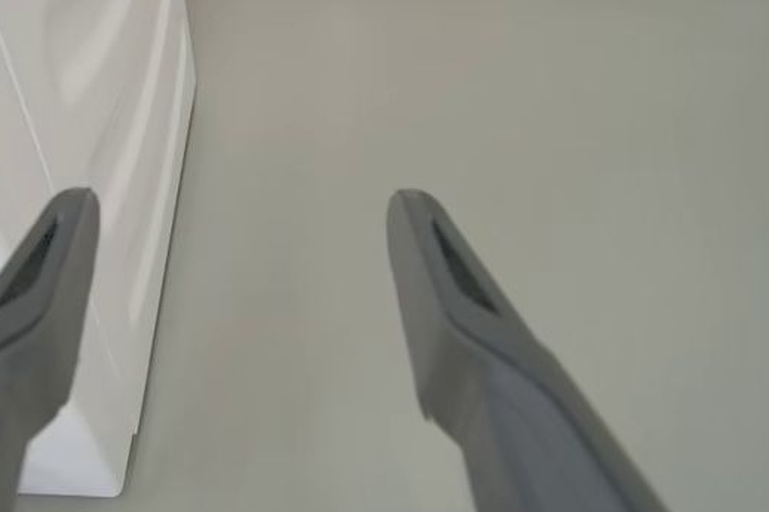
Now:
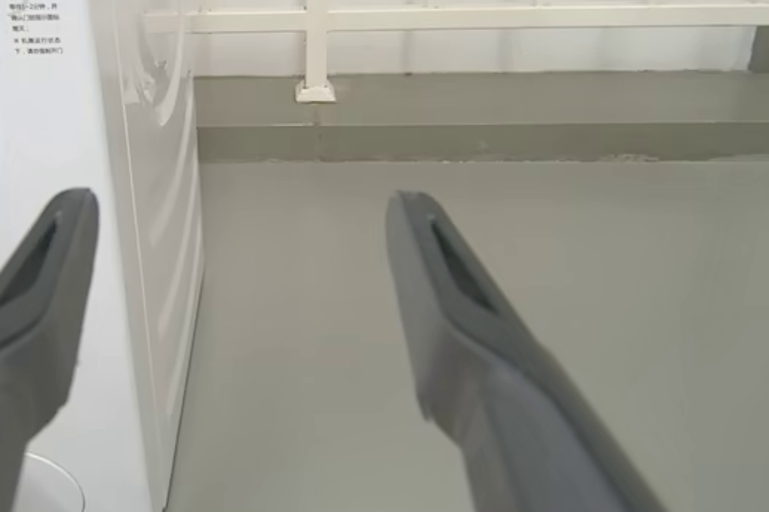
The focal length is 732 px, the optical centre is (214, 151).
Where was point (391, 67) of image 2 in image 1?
out of view
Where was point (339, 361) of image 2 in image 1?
[371, 212]
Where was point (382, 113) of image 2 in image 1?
out of view
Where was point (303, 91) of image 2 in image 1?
out of view
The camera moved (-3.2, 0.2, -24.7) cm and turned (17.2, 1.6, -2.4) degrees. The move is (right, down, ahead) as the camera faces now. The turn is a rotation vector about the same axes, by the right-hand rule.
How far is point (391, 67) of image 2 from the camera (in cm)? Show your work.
Same point in image 1: out of view, so can't triangulate
Estimated depth ~ 149.9 cm
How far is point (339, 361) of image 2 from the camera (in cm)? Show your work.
Same point in image 1: (371, 212)
Lens distortion: small
Without the rotation = (371, 212) rotated by (-17.2, -1.6, 2.4) degrees = (353, 452)
Shift in y = 452 - 361 = 91 px
Pixels from centre = 452 - 151 = 301 px
Depth = (focal length * move down - pixels from centre * move ahead) / shift = (732 * 0.2 - 301 * (-24.7)) / 91 = (146.4 - (-7434.7)) / 91 = 7581.1 / 91 = 83.3 cm
